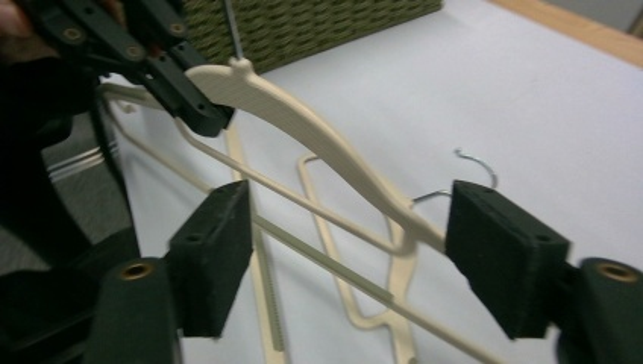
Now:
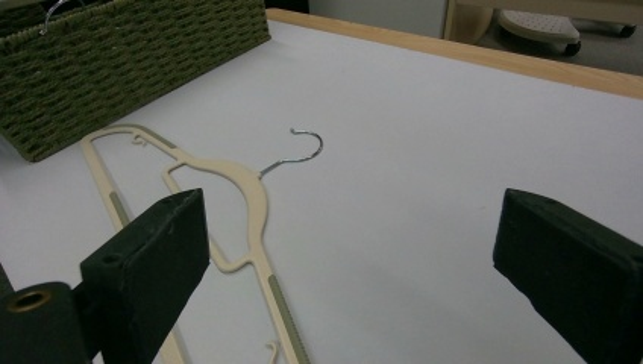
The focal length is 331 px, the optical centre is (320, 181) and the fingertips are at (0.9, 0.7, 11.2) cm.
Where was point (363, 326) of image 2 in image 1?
out of view
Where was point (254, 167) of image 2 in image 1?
[404, 189]
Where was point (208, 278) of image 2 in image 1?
[335, 326]
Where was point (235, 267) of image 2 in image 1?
[369, 326]
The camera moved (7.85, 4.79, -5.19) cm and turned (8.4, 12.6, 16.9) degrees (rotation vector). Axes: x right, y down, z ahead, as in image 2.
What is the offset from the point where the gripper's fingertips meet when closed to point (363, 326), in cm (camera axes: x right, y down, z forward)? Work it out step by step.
In image 1: out of view, so can't triangulate
Depth ≈ 20.6 cm
Right of the camera = (x − centre x) × depth ÷ focal length = (363 − 320) × 20.6 ÷ 331 = 2.7 cm
Down from the camera = (y − centre y) × depth ÷ focal length = (326 − 181) × 20.6 ÷ 331 = 9.0 cm
From the fingertips = (right, down, depth) − fingertips = (2.7, 9.0, 20.6) − (0.9, 0.7, 11.2) = (1.8, 8.3, 9.4) cm
Would the fingertips close on that exact spot? no
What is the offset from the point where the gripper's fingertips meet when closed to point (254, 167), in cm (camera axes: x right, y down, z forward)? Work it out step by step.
In image 1: (404, 189)
Lens distortion: small
Without the rotation = (404, 189) rotated by (-8.4, -12.6, -16.9) degrees = (337, 223)
Parallax in x = 337 − 254 = 83 px
Pixels from centre = 337 − 320 = 17 px
Depth = (focal length × move right − pixels from centre × move ahead) ÷ parallax = (331 × 7.85 − 17 × (-5.19)) ÷ 83 = (2598.35 − (-88.23)) ÷ 83 = 2686.58 ÷ 83 = 32.4 cm
Right of the camera = (x − centre x) × depth ÷ focal length = (254 − 320) × 32.4 ÷ 331 = -6.5 cm
Down from the camera = (y − centre y) × depth ÷ focal length = (167 − 181) × 32.4 ÷ 331 = -1.4 cm
From the fingertips = (right, down, depth) − fingertips = (-6.5, -1.4, 32.4) − (0.9, 0.7, 11.2) = (-7.4, -2.1, 21.2) cm
Would the fingertips close on that exact spot? no
